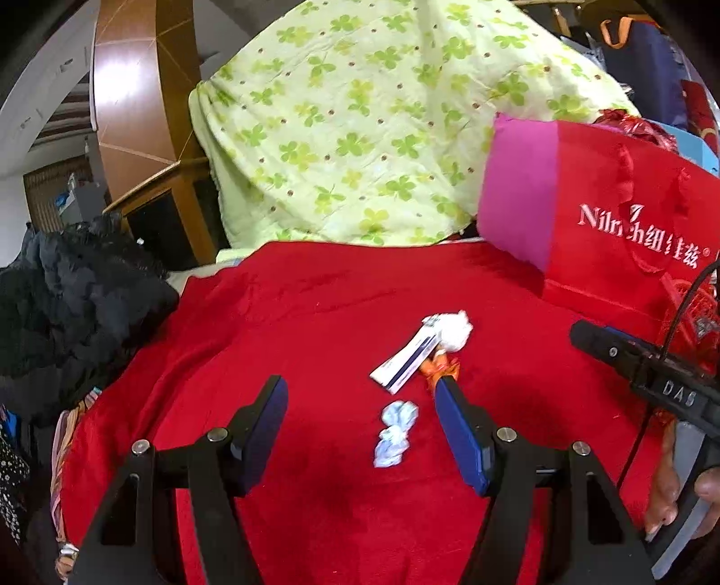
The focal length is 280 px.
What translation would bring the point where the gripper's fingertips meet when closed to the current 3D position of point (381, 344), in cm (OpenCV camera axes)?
(3.7, 2.4, 31.3)

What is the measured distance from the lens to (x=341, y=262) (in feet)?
2.23

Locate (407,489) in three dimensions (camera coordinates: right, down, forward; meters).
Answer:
(0.050, 0.190, 0.241)

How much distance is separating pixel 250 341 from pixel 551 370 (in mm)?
528

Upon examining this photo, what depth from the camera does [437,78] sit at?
64.7cm

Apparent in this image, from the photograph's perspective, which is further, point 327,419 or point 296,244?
point 296,244

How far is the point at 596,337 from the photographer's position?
0.403 feet

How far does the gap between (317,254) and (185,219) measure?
54.5cm

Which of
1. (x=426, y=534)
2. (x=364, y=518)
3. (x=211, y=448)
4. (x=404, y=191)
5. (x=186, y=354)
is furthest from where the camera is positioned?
(x=404, y=191)

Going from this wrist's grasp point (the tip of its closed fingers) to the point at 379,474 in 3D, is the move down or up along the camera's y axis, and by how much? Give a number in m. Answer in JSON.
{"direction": "down", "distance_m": 0.148}

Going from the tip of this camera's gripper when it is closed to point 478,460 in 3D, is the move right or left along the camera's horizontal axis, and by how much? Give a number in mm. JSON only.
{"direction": "right", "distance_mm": 36}

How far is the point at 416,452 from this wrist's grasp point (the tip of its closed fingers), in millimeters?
206

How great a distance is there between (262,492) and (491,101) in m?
0.99

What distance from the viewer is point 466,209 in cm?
85.1

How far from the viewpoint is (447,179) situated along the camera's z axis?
86.0cm

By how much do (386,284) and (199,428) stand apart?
0.46m

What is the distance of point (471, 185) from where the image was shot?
0.80 meters

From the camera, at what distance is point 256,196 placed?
0.92 meters

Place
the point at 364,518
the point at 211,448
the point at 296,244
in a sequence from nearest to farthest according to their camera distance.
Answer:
the point at 211,448
the point at 364,518
the point at 296,244

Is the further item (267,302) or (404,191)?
(404,191)

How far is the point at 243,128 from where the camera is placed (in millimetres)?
781

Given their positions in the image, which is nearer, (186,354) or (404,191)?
(186,354)

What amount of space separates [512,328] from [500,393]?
13.7 cm

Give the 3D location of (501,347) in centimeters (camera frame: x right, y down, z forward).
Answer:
(21.6, 6.0, 37.9)

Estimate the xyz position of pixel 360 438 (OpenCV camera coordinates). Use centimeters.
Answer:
(0.2, 15.8, 30.9)

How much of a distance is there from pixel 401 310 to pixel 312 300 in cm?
20.0

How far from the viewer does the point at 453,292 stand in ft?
1.72
